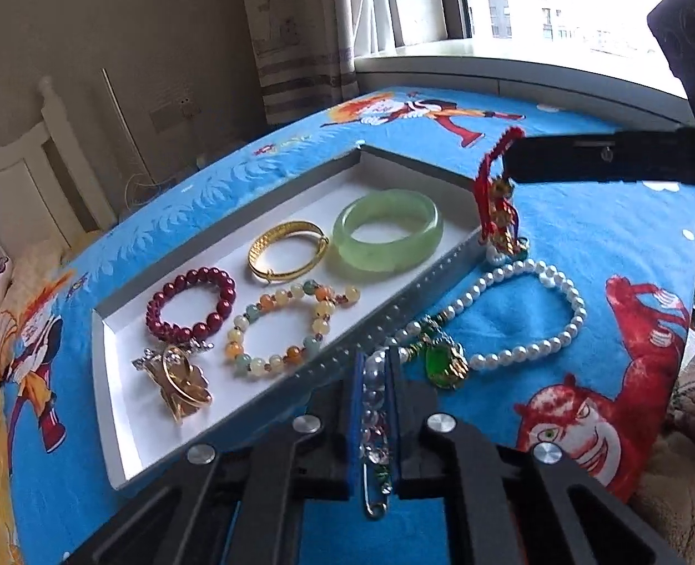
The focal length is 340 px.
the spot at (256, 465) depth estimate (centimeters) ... 7
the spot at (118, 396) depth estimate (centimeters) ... 19
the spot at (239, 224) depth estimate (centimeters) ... 28
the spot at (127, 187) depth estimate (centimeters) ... 94
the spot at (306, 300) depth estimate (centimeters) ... 22
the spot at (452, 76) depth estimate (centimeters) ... 54
